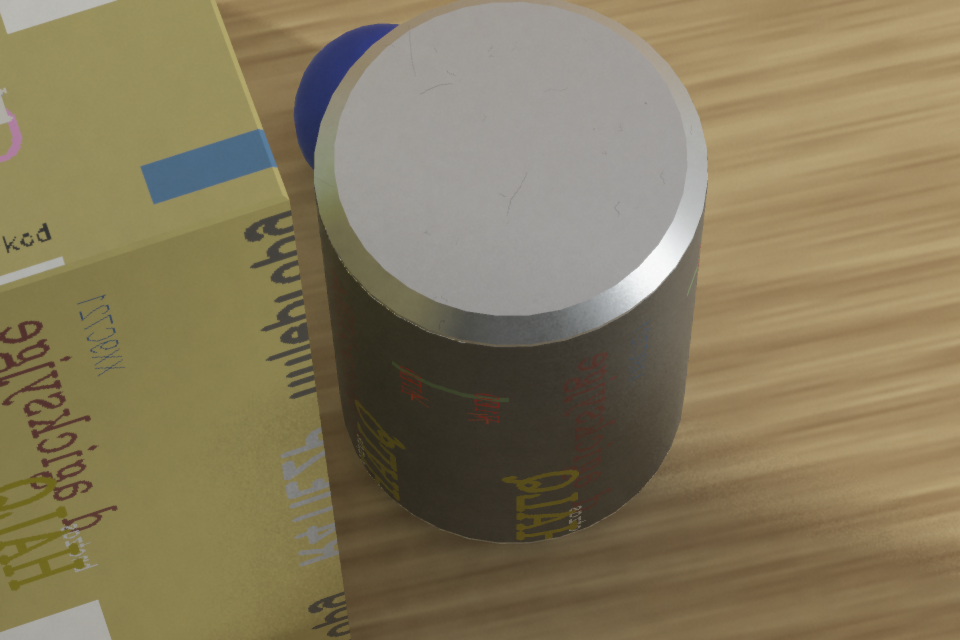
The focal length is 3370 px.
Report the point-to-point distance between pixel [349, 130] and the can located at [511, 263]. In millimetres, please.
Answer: roughly 41 millimetres
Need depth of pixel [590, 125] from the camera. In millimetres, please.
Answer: roughly 631 millimetres
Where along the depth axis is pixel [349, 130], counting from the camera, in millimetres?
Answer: roughly 631 millimetres
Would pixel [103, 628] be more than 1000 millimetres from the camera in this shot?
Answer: nope
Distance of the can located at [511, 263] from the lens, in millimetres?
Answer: roughly 619 millimetres
